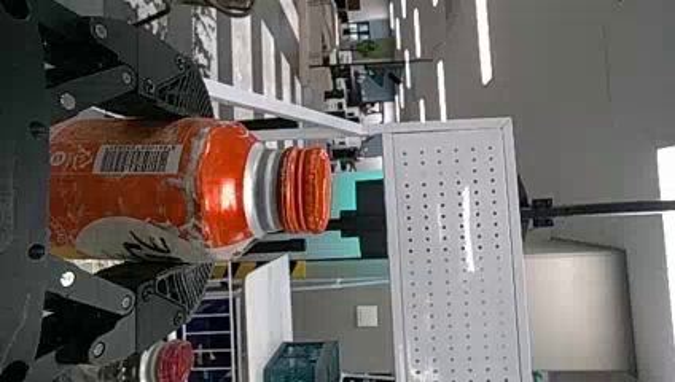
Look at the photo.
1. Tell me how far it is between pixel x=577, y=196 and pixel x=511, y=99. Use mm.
1337
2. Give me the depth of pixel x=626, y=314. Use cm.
194.2
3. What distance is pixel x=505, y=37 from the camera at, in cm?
344.4
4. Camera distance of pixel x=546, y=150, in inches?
107.7
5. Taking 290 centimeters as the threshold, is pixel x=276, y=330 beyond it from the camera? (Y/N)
N
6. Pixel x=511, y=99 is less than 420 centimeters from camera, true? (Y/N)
Y
